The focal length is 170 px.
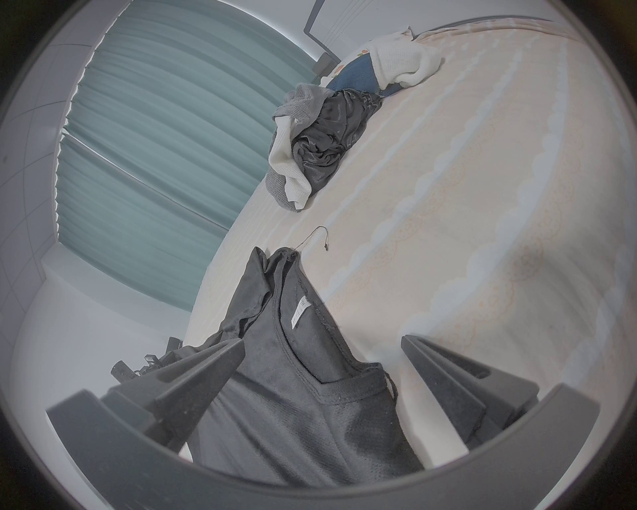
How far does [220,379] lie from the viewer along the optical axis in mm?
63

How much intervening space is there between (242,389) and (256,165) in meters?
1.583

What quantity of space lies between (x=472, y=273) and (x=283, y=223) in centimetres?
30.4

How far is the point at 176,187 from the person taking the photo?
124.4 centimetres

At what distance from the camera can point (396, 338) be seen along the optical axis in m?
0.094

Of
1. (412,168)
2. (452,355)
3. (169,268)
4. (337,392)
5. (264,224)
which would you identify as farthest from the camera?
(169,268)

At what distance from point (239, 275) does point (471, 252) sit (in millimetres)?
444

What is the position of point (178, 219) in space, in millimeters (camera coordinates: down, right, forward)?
(-357, -1393, 1422)

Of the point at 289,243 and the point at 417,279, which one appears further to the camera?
the point at 289,243

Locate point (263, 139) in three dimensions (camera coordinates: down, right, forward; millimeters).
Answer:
(-962, -450, 1240)

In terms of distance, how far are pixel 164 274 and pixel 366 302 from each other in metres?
2.558

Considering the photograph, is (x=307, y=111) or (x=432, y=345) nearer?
(x=432, y=345)

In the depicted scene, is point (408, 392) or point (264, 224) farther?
point (264, 224)

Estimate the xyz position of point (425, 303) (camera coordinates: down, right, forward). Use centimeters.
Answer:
(2.9, 6.4, 9.1)

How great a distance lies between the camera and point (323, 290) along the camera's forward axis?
163 mm

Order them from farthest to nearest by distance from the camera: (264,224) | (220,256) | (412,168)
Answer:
(220,256)
(264,224)
(412,168)

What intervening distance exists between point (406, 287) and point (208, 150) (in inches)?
66.77

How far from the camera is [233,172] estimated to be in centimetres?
133.3

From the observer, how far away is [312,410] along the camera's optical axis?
0.103m

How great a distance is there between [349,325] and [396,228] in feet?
0.277

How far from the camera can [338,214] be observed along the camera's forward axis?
0.662ft

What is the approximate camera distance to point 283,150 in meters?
0.240

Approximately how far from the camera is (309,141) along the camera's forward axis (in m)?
0.230
